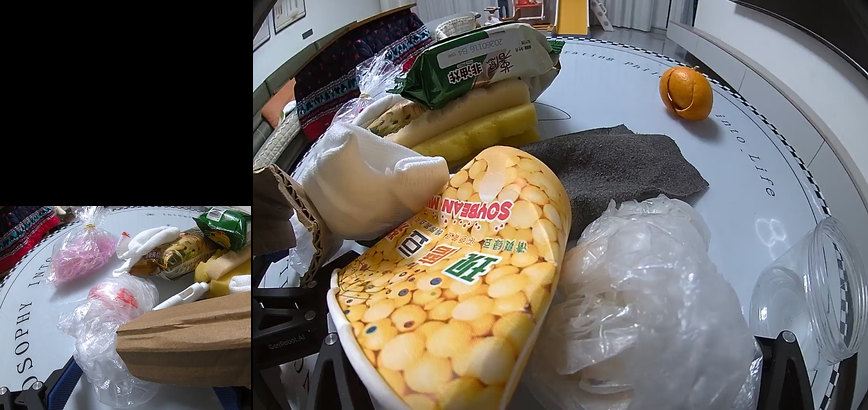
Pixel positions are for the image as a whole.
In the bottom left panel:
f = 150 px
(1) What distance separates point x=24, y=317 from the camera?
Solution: The camera is 0.156 meters from point x=24, y=317.
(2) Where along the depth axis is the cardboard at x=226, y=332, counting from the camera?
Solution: The camera is 0.038 meters from the cardboard at x=226, y=332.
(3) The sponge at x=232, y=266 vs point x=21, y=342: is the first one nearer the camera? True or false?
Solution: true
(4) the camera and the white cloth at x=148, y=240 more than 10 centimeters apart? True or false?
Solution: true
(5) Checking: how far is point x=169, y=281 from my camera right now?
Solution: Roughly 0.164 meters.
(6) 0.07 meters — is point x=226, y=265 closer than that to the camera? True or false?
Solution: false
